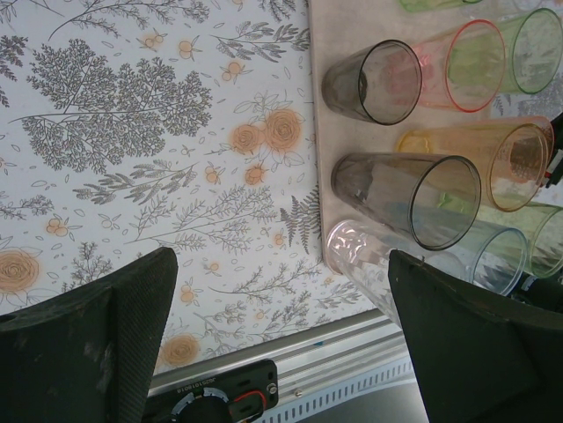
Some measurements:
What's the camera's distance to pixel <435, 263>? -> about 30.1 centimetres
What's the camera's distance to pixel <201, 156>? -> about 33.8 centimetres
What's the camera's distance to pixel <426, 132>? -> about 39.4 centimetres
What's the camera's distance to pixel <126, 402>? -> about 10.2 centimetres
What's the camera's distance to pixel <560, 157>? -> about 40.1 centimetres
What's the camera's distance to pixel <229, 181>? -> about 35.6 centimetres
